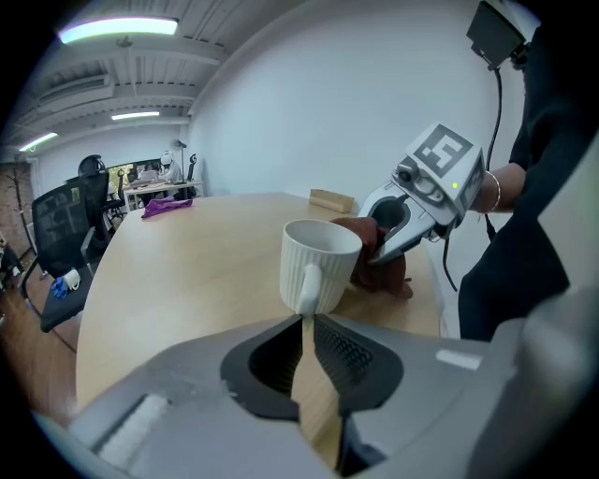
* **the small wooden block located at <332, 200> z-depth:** 0.72 m.
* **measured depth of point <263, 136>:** 1.07 m.
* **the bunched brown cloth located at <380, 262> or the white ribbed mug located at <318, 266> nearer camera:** The white ribbed mug.
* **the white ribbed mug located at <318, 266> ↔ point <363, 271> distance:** 0.08 m.
